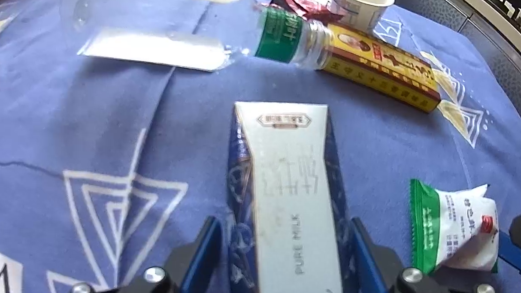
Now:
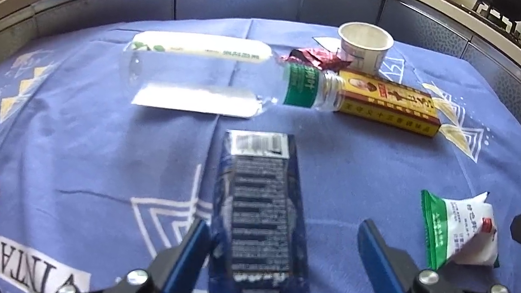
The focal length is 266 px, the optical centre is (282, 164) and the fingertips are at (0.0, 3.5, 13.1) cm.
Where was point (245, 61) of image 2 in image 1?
[210, 1]
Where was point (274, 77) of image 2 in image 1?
[247, 23]
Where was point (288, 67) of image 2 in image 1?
[264, 12]
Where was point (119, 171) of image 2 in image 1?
[55, 137]
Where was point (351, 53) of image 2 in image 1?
[344, 6]
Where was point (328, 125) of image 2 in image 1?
[309, 86]
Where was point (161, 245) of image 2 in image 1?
[93, 232]
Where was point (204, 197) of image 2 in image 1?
[145, 171]
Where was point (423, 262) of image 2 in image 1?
[409, 265]
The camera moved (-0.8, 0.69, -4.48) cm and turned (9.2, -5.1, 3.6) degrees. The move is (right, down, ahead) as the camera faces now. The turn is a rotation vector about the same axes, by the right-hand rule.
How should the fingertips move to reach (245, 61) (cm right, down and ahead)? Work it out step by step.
Match in image 1: (210, 1)
Lens distortion: too large to triangulate
Depth ≈ 20.1 cm
Right of the camera ≈ -3.0 cm
Down from the camera ≈ -8.2 cm
Offset = (right, down, depth) - fingertips = (-3.0, -8.2, 20.1) - (0.0, 3.5, 13.1) = (-3.0, -11.7, 7.0) cm
Is that point where the fingertips would close? no
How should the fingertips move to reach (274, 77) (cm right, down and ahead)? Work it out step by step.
Match in image 1: (247, 23)
Lens distortion: too large to triangulate
Depth ≈ 21.9 cm
Right of the camera ≈ -0.7 cm
Down from the camera ≈ -7.4 cm
Offset = (right, down, depth) - fingertips = (-0.7, -7.4, 21.9) - (0.0, 3.5, 13.1) = (-0.7, -10.9, 8.8) cm
Is that point where the fingertips would close? no
